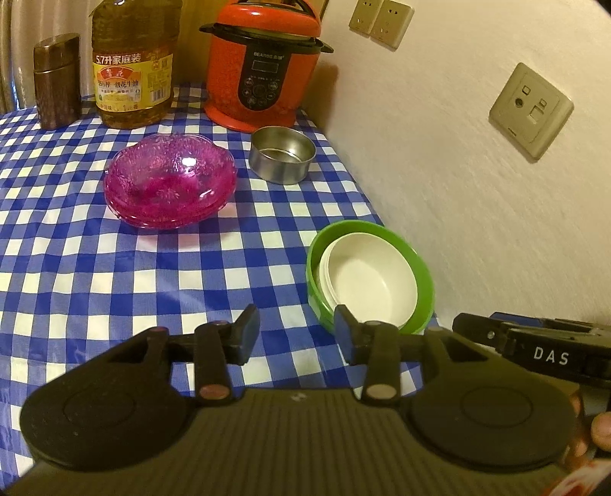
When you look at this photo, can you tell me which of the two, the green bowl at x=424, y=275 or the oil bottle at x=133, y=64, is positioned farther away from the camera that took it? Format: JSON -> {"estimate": "oil bottle"}
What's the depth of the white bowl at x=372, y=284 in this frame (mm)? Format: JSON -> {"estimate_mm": 343}
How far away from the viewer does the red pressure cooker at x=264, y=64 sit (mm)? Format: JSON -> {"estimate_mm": 415}
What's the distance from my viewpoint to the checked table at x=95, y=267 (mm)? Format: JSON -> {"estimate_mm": 278}
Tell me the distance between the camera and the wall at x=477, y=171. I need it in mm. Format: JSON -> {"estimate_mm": 298}
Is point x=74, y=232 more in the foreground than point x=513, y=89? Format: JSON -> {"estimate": false}
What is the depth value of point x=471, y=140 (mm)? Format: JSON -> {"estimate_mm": 298}
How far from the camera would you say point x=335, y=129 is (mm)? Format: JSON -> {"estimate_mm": 582}
